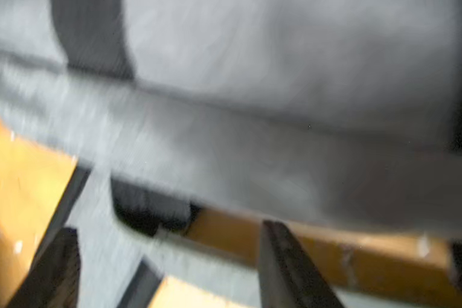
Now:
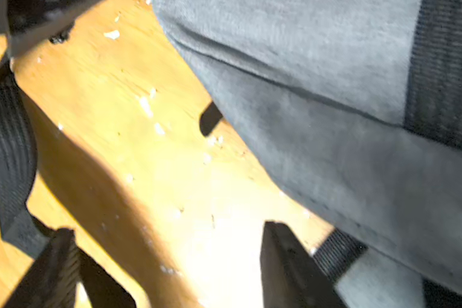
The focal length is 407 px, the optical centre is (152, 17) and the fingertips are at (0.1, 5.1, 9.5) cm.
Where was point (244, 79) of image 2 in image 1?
out of view
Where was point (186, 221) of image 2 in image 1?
[2, 189]
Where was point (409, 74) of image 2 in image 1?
[56, 31]
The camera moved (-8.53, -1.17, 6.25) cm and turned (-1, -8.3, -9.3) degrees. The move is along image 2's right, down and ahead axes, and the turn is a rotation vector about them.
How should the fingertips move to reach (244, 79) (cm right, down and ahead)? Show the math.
Same point in image 1: out of view, so can't triangulate
Depth: about 15.0 cm
Right of the camera: about 3.4 cm
Down from the camera: about 2.1 cm
From the fingertips = (right, down, depth) - fingertips = (3.4, 2.1, 15.0) - (0.1, 5.1, 9.5) = (3.3, -3.0, 5.5) cm
Between the fingers? no
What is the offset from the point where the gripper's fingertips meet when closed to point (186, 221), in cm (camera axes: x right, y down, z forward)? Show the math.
Same point in image 1: (2, 189)
Lens distortion: small
Corrected for the turn = (2, 189) rotated by (1, 8.3, 9.3) degrees = (43, 153)
Parallax in x = 43 - 186 = -143 px
Pixels from centre = 43 - 152 = -109 px
Depth = (focal length * move right - pixels from centre * move ahead) / parallax = (407 * (-8.53) - (-109) * 6.25) / (-143) = (-3471.71 - (-681.25)) / (-143) = -2790.46 / (-143) = 19.5 cm
Right of the camera: about 1.7 cm
Down from the camera: about 9.1 cm
From the fingertips = (right, down, depth) - fingertips = (1.7, 9.1, 19.5) - (0.1, 5.1, 9.5) = (1.6, 4.0, 10.0) cm
Between the fingers? no
